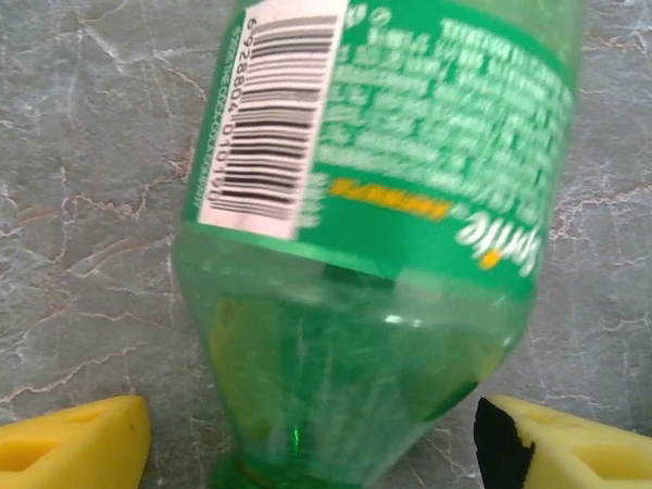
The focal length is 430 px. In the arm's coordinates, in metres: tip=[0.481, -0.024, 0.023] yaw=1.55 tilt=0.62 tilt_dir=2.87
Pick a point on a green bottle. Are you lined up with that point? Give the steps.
Green bottle: at (370, 359)
Going straight down, the gripper lands at: (304, 420)
Error right in the picture ~ 0.004 m
Error up in the picture ~ 0.015 m
Picture right, in the arm's axes = (cos(yaw), sin(yaw)) = (cos(1.55), sin(1.55)) = (0.021, 1.000)
Picture up, in the arm's axes = (-sin(yaw), cos(yaw)) = (-1.000, 0.021)
Move = error right * picture right + error up * picture up = 0.004 * (0.021, 1.000) + 0.015 * (-1.000, 0.021) = (-0.015, 0.004) m
Target = tip + move = (0.481, -0.024) + (-0.015, 0.004) = (0.466, -0.020) m
Distance to move = sqrt((-0.015)**2 + 0.004**2) = 0.016 m
Lined up (within 0.02 m)? 0.016 < 0.02, so yes
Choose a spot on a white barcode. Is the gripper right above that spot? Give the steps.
White barcode: at (272, 109)
Going straight down, the gripper lands at: (304, 420)
Error right in the picture ~ -0.010 m
Error up in the picture ~ 0.054 m
Picture right, in the arm's axes = (cos(yaw), sin(yaw)) = (cos(1.55), sin(1.55)) = (0.021, 1.000)
Picture up, in the arm's axes = (-sin(yaw), cos(yaw)) = (-1.000, 0.021)
Move = error right * picture right + error up * picture up = -0.010 * (0.021, 1.000) + 0.054 * (-1.000, 0.021) = (-0.054, -0.009) m
Target = tip + move = (0.481, -0.024) + (-0.054, -0.009) = (0.427, -0.033) m
Distance to move = sqrt((-0.054)**2 + (-0.009)**2) = 0.055 m
Lined up (within 0.02 m)? 0.055 >= 0.02, so no
